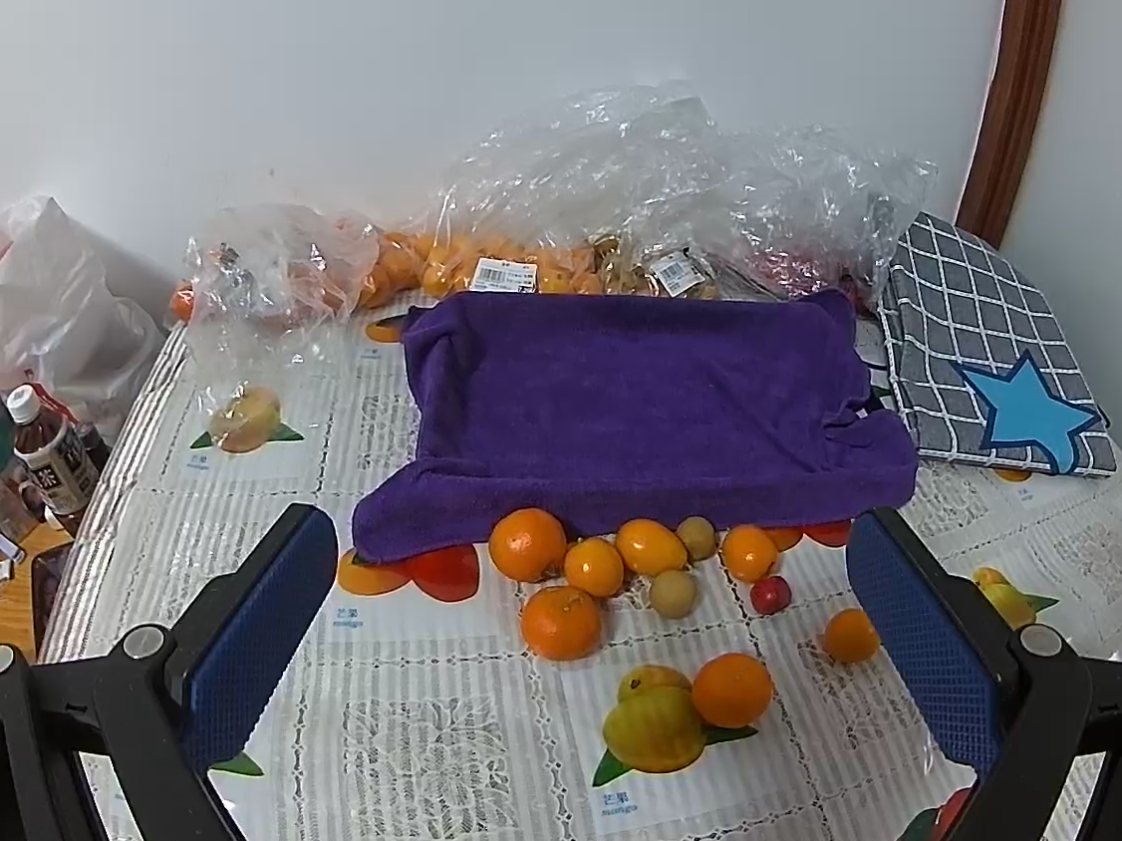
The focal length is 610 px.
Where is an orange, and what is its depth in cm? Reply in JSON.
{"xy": [733, 689], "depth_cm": 25.5}
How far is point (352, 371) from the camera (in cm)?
46.4
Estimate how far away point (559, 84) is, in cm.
57.9
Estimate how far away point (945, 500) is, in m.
0.40
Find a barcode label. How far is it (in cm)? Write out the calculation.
Position in the image: (495, 275)
Edges: (474, 273), (536, 276)
Apparent size = sqrt((536 - 474)^2 + (276 - 273)^2) = 62 px
True size ≈ 5.8 cm
Distance = focal length * true size / apparent size = 610 * 5.8 / 62 = 57.1 cm
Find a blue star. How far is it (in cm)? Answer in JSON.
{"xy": [1021, 410], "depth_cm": 45.5}
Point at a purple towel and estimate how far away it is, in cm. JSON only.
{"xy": [601, 410], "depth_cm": 45.1}
